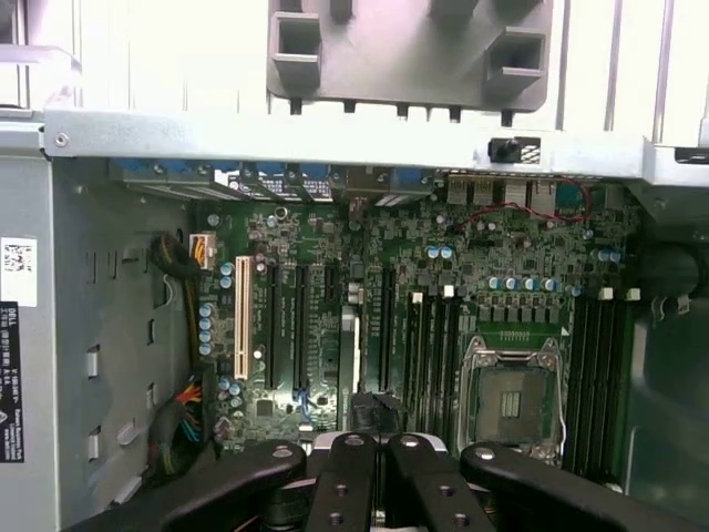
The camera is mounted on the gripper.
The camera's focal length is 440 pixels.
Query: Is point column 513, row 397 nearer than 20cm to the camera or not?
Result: Nope
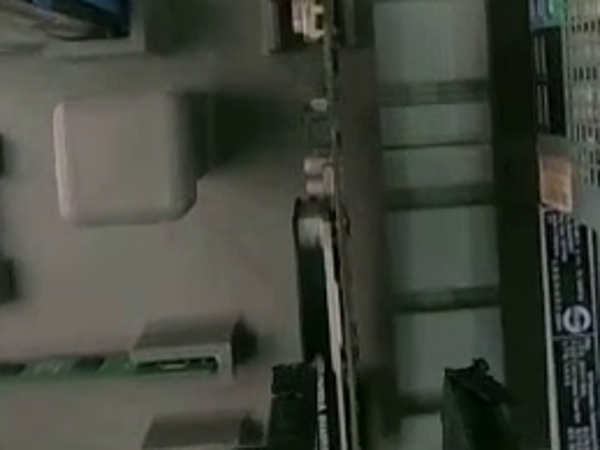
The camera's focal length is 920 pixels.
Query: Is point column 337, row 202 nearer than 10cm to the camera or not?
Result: Nope
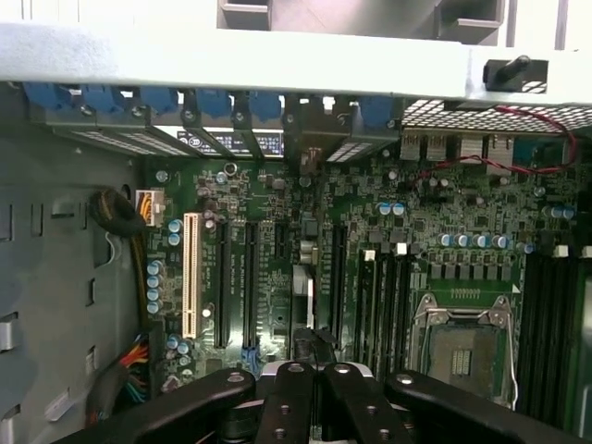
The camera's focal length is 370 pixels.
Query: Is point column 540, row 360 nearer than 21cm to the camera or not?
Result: Nope
